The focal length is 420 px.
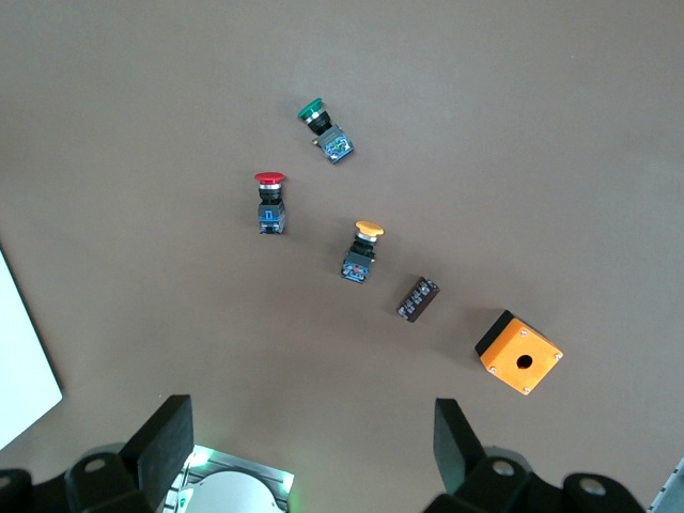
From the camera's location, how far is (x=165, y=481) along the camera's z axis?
12.9 centimetres

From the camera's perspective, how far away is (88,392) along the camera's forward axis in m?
0.662

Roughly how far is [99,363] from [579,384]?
0.748 meters

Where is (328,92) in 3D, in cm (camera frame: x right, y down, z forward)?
(-2.1, -21.4, 53.4)

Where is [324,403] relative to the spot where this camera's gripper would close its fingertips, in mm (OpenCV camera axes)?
(-21, 170, 489)

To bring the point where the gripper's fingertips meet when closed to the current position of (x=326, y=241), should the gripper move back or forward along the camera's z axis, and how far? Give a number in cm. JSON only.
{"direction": "forward", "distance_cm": 42.1}

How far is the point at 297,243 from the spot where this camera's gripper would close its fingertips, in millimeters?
434

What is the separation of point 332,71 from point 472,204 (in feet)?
0.838

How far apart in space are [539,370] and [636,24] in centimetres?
45.1

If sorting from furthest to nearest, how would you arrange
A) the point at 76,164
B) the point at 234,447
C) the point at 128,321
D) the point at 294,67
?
the point at 234,447 → the point at 128,321 → the point at 76,164 → the point at 294,67

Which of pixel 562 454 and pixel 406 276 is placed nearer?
pixel 406 276

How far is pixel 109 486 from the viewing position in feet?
0.323

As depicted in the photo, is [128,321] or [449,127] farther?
[128,321]

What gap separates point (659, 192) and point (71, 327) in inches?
34.37

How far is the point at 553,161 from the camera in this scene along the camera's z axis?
54.6cm

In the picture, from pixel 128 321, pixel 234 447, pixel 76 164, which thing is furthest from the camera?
pixel 234 447

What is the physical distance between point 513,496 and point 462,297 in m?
0.521

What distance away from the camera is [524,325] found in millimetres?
554

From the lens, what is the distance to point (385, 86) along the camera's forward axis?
52.9 cm

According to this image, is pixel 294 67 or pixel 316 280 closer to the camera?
pixel 294 67

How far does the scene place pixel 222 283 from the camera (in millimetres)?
606

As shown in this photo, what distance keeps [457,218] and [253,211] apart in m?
0.283

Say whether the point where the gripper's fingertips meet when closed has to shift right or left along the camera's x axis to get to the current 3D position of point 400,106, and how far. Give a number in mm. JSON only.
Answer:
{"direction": "right", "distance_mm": 83}

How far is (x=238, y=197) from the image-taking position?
57.2cm

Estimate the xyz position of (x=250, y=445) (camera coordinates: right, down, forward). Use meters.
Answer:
(-0.155, 0.308, 0.678)

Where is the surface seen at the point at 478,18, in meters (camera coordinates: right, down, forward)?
(0.165, -0.295, 0.505)

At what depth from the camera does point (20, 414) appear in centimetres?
57.2
